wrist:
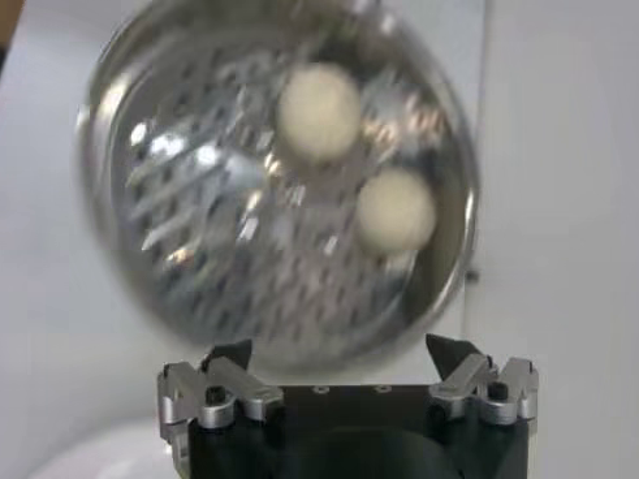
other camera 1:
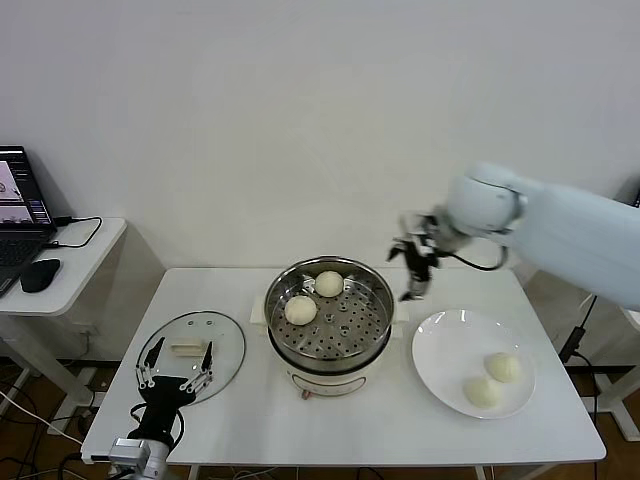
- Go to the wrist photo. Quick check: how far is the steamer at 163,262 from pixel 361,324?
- The distance is about 0.172 m.
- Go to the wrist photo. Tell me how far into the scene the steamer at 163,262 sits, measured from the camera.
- Its depth is about 0.325 m.
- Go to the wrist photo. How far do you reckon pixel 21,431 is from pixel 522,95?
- 0.713 m or so.
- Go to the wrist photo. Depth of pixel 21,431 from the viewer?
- The camera is 0.398 m from pixel 21,431.
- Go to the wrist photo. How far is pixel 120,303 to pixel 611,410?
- About 0.593 m, straight-line.
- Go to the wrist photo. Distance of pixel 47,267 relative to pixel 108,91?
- Roughly 0.236 m.
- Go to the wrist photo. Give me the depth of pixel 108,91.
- 0.283 m, roughly.
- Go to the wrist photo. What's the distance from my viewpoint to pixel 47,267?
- 0.430 m from the camera.
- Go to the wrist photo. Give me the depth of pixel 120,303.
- Roughly 0.447 m from the viewpoint.
